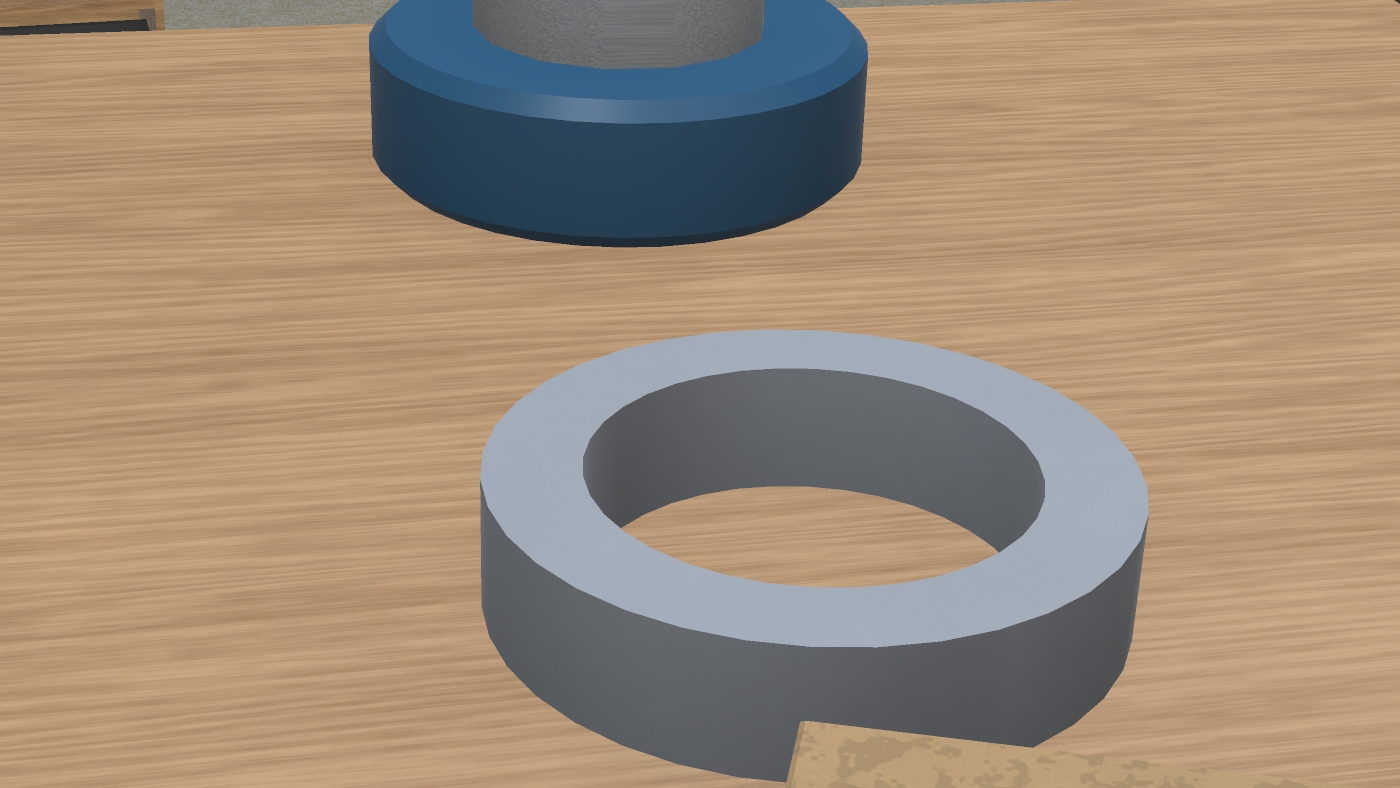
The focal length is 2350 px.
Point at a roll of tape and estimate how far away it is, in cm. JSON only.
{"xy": [802, 648], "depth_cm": 33.7}
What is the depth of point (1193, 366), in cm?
48.3
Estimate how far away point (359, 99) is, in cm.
61.4
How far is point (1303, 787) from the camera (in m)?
0.299
